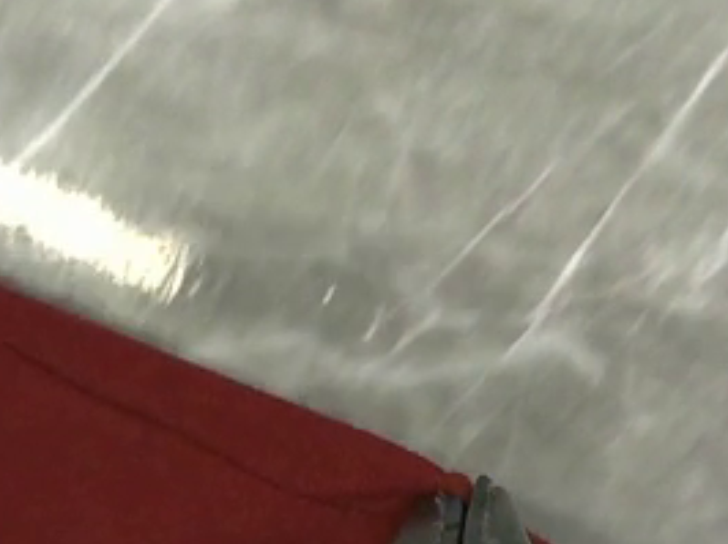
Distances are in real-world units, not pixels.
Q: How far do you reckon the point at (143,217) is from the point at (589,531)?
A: 0.131 m.
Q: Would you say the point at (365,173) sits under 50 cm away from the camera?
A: Yes.
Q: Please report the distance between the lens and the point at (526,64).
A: 0.269 m.
